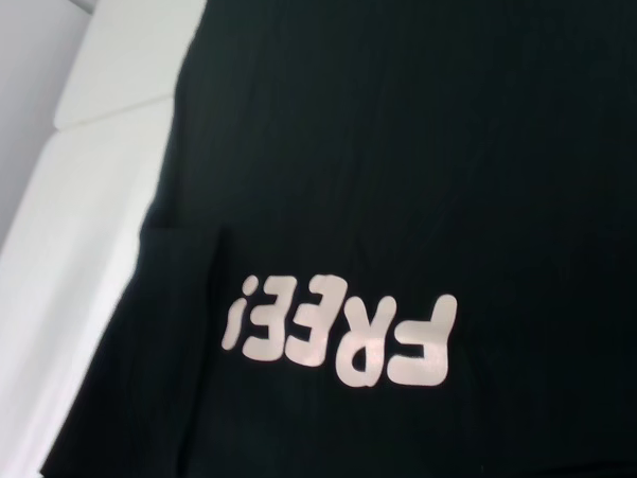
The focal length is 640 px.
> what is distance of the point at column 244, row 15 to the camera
21.8 inches
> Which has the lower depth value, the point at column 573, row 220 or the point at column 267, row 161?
the point at column 573, row 220
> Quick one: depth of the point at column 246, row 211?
17.8 inches
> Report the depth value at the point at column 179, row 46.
24.7 inches
